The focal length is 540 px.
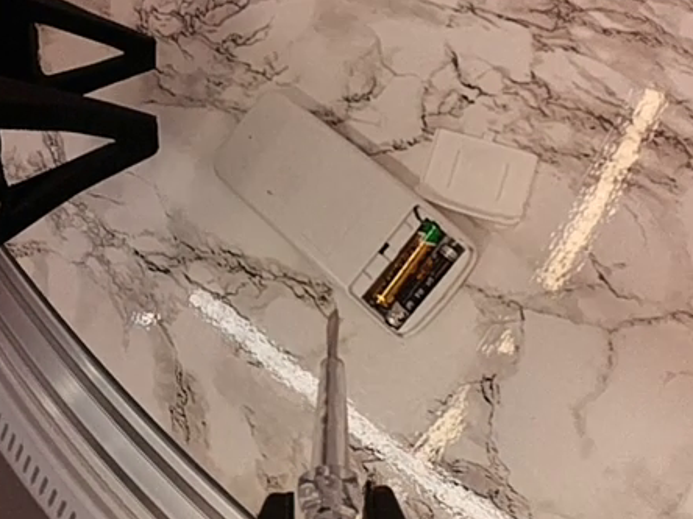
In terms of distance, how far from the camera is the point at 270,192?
24.9 centimetres

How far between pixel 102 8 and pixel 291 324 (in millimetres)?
270

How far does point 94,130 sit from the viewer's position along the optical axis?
0.17 meters

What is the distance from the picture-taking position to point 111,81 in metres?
0.22

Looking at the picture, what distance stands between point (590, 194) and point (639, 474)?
0.12m

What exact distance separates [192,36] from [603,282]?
26.4 centimetres

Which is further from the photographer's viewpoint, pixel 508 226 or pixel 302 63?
pixel 302 63

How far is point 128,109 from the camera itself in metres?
0.17

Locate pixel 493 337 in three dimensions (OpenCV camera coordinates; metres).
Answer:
(0.064, 0.034, 0.227)

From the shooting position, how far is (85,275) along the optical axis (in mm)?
310

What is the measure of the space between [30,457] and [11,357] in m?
0.07

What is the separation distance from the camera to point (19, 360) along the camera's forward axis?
0.33 metres

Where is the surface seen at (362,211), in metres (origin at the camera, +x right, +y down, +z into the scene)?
(0.007, -0.021, 0.233)

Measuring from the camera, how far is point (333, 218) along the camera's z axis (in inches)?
9.35

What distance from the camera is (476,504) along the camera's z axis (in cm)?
22.2

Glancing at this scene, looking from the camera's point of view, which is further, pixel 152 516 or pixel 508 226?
pixel 152 516

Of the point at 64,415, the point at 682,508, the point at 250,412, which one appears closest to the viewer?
the point at 682,508

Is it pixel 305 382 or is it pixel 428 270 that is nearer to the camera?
pixel 428 270

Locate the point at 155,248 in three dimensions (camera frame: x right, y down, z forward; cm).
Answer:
(-10.8, -0.6, 29.2)

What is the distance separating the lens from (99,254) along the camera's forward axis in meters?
0.31

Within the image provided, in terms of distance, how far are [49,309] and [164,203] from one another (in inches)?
4.64

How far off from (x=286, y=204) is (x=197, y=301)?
77 millimetres

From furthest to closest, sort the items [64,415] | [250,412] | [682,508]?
[64,415], [250,412], [682,508]
